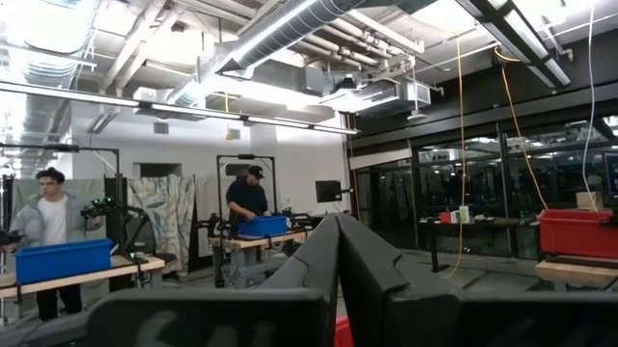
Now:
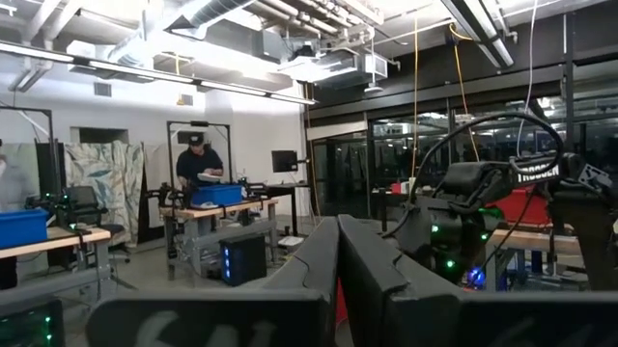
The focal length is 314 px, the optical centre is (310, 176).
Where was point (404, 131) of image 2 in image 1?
[451, 157]
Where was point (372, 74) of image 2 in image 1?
[414, 102]
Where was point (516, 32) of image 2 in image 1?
[571, 49]
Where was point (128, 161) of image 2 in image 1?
[181, 193]
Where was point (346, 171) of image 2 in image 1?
[391, 199]
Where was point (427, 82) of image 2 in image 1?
[473, 106]
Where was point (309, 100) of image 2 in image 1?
[351, 130]
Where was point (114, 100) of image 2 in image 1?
[171, 137]
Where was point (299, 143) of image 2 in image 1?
[343, 172]
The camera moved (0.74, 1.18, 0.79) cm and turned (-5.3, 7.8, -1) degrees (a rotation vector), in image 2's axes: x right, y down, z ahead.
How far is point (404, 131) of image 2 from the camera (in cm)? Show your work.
Match in image 1: (451, 157)
Lens distortion: small
Corrected for the turn = (451, 157) rotated by (5.3, -7.8, 1) degrees = (404, 131)
Disparity in x = 404 − 404 = 0 px, too small to triangulate
Depth ≈ 540.4 cm
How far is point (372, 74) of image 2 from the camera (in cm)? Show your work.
Match in image 1: (414, 102)
Lens distortion: small
Corrected for the turn = (414, 102) rotated by (5.3, -7.8, 1) degrees = (372, 75)
Disparity in y = 75 − 74 = 1 px, too small to triangulate
Depth ≈ 518.3 cm
